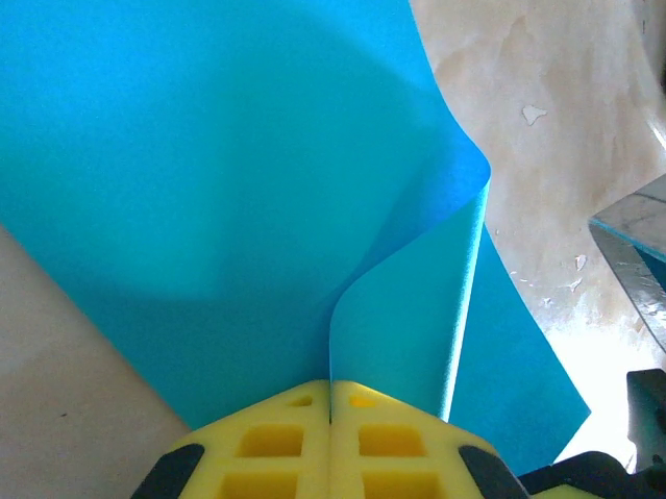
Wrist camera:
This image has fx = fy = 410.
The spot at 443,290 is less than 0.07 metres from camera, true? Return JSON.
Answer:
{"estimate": false}
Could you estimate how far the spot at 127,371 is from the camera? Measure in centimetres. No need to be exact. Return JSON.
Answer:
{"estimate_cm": 7}
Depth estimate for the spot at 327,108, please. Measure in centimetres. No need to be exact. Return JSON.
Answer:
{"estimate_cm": 9}
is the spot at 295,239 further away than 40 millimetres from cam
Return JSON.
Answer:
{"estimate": true}
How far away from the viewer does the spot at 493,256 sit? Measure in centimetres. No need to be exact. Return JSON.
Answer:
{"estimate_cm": 13}
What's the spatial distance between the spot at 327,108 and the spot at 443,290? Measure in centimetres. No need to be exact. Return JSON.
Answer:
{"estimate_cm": 6}
